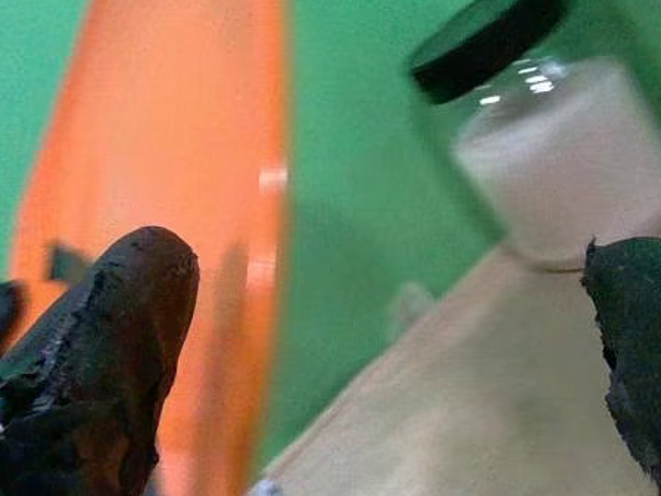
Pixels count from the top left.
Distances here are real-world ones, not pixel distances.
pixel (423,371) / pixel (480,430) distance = 0.079 metres
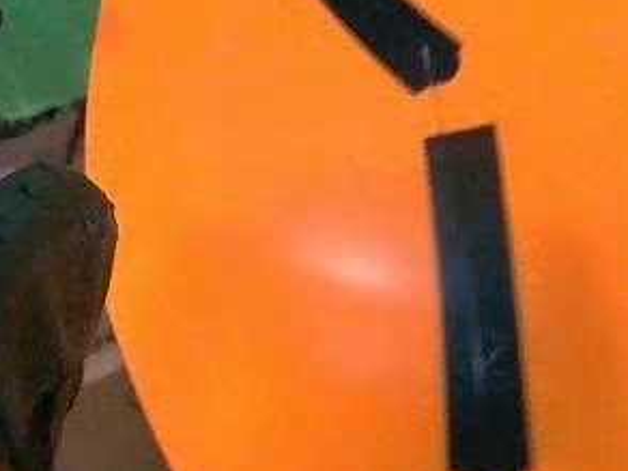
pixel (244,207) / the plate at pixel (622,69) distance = 0.105 metres
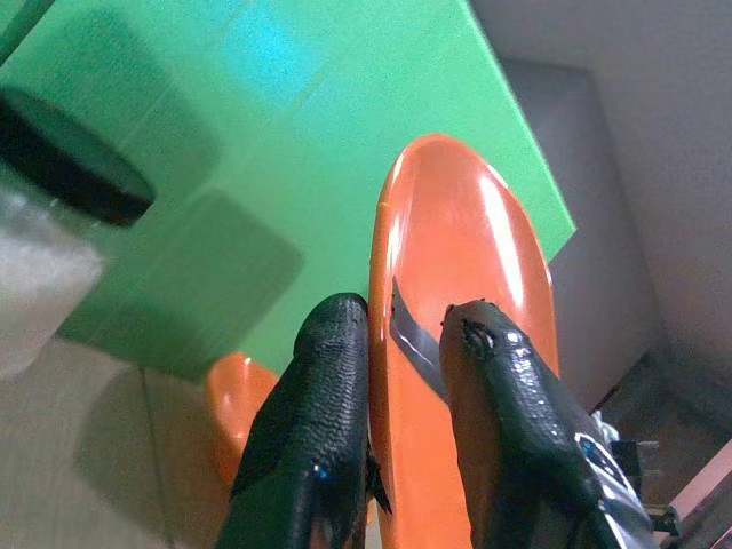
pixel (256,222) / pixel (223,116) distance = 0.103 metres
